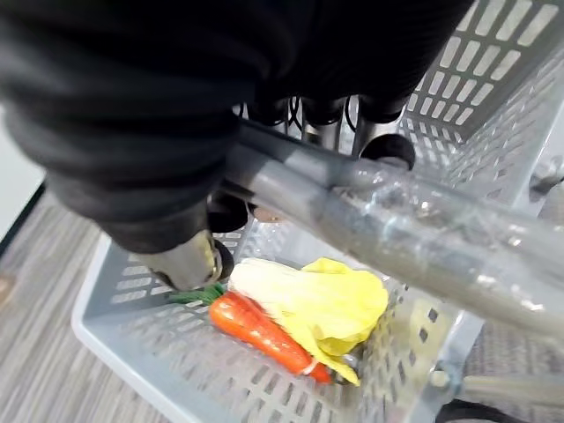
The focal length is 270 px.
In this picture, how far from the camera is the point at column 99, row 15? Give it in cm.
3.6 centimeters
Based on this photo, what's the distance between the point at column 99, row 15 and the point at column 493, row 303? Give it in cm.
8.6 centimeters
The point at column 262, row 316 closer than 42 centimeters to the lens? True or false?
true
